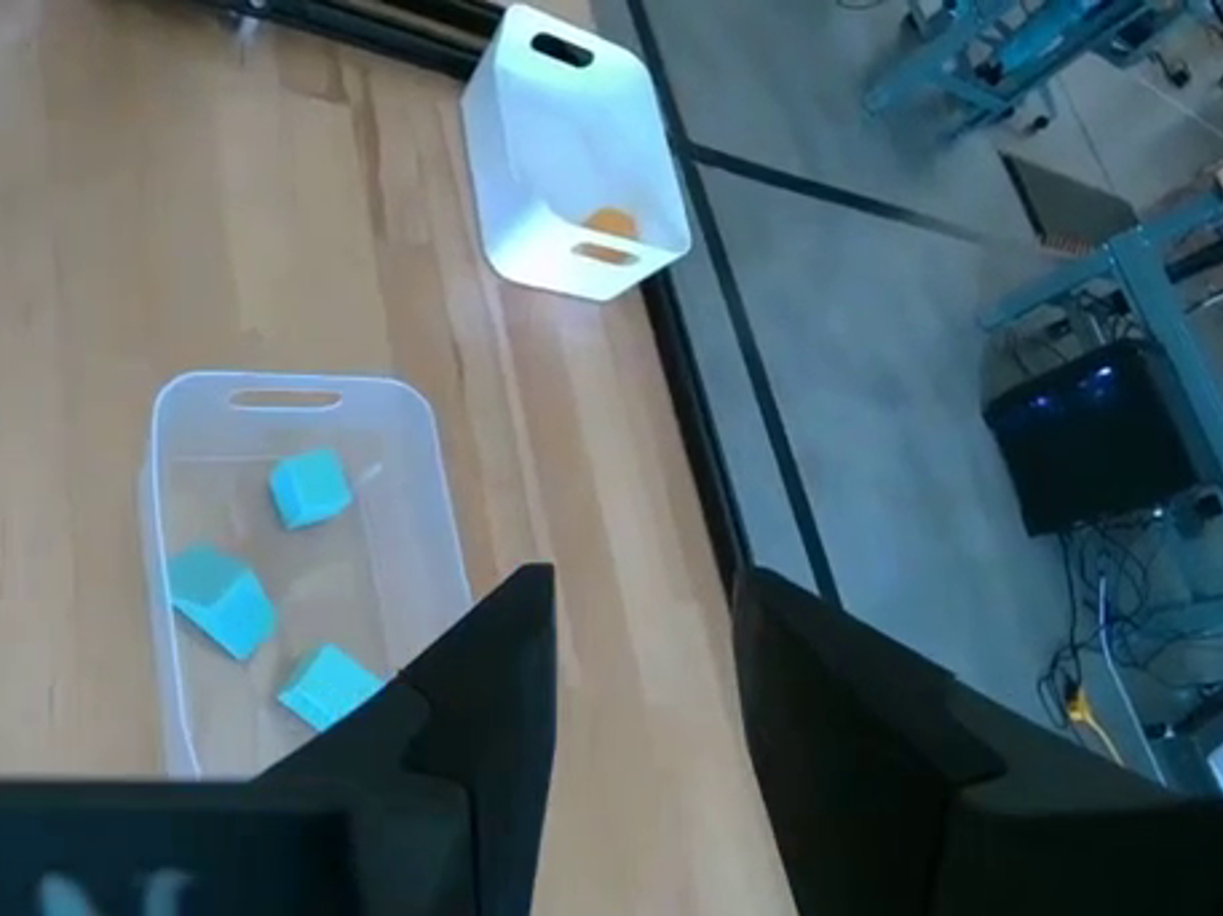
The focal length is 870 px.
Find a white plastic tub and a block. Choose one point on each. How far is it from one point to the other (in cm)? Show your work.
White plastic tub: pixel (571, 159), depth ≈ 72.4 cm
Block: pixel (220, 598), depth ≈ 41.4 cm
Offset across the image ≈ 36.8 cm
Depth offset = 72.4 - 41.4 = 31.0 cm
Straight-line distance = sqrt(offset across the image^2 + depth offset^2) = sqrt(36.8^2 + 31.0^2) = 48.1 cm
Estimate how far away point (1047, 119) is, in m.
4.083
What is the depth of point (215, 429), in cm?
44.0
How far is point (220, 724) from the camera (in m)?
0.419
